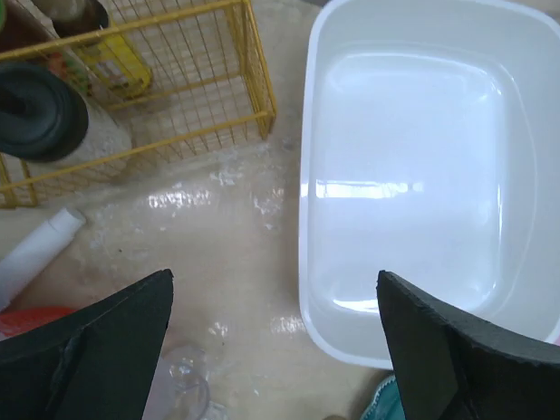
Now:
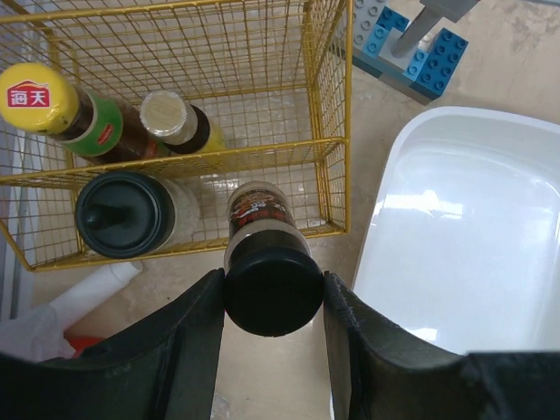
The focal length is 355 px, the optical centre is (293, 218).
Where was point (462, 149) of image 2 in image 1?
[388, 50]
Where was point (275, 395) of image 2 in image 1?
[251, 334]
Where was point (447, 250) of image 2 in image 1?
[395, 152]
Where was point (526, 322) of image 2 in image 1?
[489, 212]
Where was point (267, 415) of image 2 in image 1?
[247, 357]
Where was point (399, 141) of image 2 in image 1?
[314, 30]
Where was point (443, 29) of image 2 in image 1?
out of view
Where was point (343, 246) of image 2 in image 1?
[291, 166]
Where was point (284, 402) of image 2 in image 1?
[262, 340]
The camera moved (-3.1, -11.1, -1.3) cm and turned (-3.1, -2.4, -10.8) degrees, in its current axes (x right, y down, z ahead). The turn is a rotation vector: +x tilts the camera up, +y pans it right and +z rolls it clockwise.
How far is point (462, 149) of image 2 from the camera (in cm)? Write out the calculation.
Match in image 1: (388, 50)
Lens distortion: small
Corrected for the turn = (388, 50) rotated by (3.1, 2.4, 10.8) degrees = (440, 47)
Parallax in y = 47 − 149 = -102 px
Pixels from centre = 47 − 218 = -171 px
Depth = (focal length × move down − pixels from centre × move ahead) ÷ parallax = (355 × (-11.1) − (-171) × (-1.3)) ÷ (-102) = (-3940.5 − 222.3) ÷ (-102) = -4162.8 ÷ (-102) = 40.8 cm
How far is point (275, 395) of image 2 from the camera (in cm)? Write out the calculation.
Match in image 1: (251, 334)
Lens distortion: small
Corrected for the turn = (251, 334) rotated by (3.1, 2.4, 10.8) degrees = (248, 304)
Parallax in y = 304 − 395 = -91 px
Pixels from centre = 304 − 218 = 86 px
Depth = (focal length × move down − pixels from centre × move ahead) ÷ parallax = (355 × (-11.1) − 86 × (-1.3)) ÷ (-91) = (-3940.5 − (-111.8)) ÷ (-91) = -3828.7 ÷ (-91) = 42.1 cm
